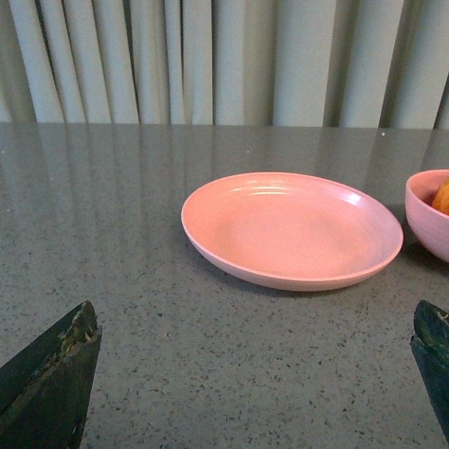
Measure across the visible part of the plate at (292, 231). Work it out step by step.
True size ≈ 18.0 cm
Edge pixels: (182, 221), (401, 242)
Size in the image = √((401 - 182)² + (242 - 221)²) = 220 px
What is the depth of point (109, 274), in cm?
30.7
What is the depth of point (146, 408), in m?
0.20
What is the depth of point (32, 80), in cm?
66.6
